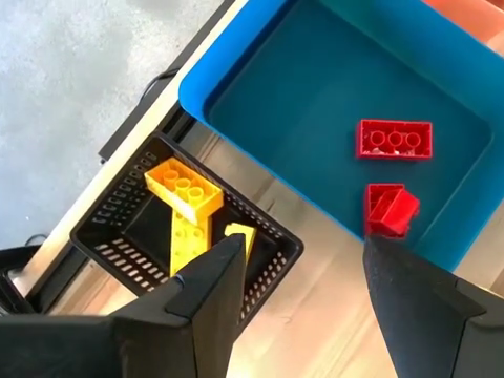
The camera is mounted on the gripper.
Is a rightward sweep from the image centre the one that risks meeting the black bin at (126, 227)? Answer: no
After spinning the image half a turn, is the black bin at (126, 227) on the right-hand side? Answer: yes
